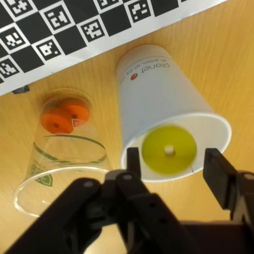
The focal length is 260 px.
Input: Not the length, the width: how wide is the yellow circle at pixel (155, 156), in inches? Return JSON.
Output: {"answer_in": 1.5}
Input: how far is the white cup at pixel (155, 91) from the yellow circle at pixel (155, 156) in real life
Give it in inches. Return JSON.
Output: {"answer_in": 1.9}
Input: So how far away from us is the white cup at pixel (155, 91) in this picture, in inches? Return JSON.
Output: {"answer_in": 7.6}
Input: What is the depth value of the yellow circle at pixel (155, 156), in inches? Return JSON.
Output: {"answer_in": 7.3}
